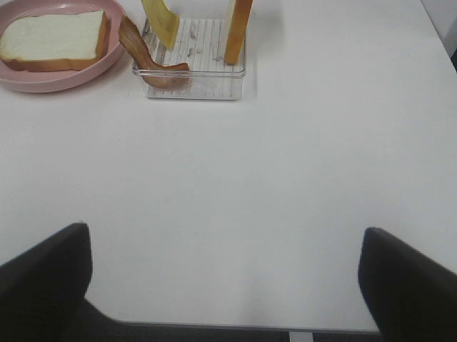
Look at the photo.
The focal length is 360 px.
Query: I'm trying to figure out the layout here. Is the plate at [26, 81] on the left or the right of the yellow cheese slice at [164, 21] in the photo?
A: right B: left
Result: B: left
Query: For the plate at [26, 81] to reach the yellow cheese slice at [164, 21], which vertical direction in the image does it need to move?
A: up B: down
Result: A: up
